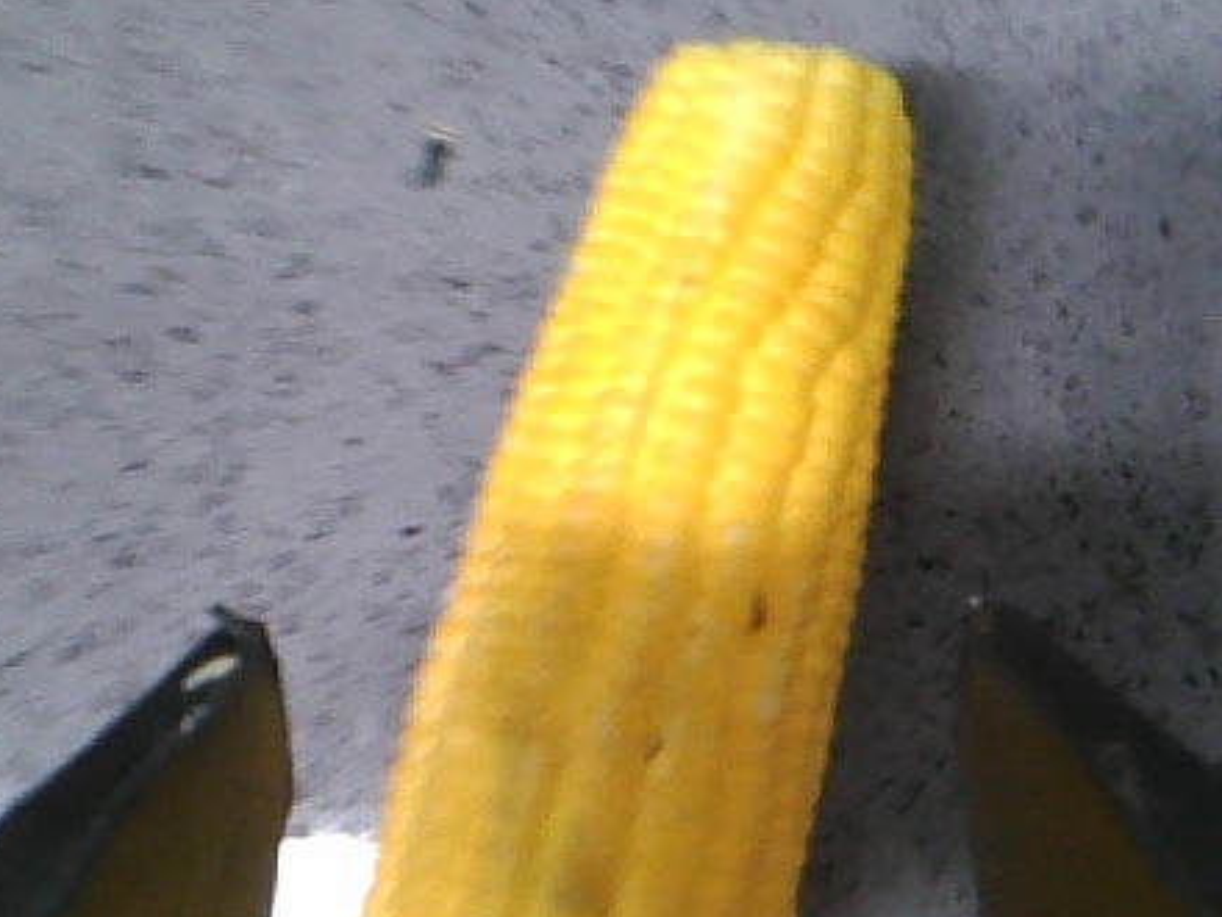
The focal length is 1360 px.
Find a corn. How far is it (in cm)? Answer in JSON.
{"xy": [598, 807], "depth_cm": 14.8}
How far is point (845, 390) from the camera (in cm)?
16.4
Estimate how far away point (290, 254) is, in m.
0.215
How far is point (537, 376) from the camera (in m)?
0.171
